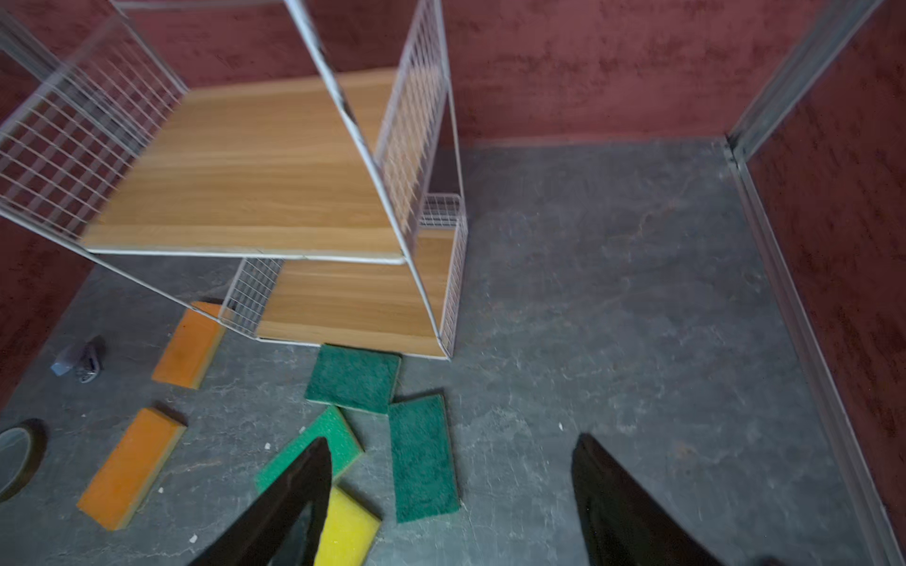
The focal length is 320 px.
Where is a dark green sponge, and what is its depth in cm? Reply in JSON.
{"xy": [420, 437], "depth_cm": 37.7}
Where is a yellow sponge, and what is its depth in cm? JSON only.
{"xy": [350, 525], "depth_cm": 34.9}
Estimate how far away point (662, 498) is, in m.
0.34
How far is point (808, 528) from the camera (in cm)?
31.0
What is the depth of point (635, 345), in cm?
40.5
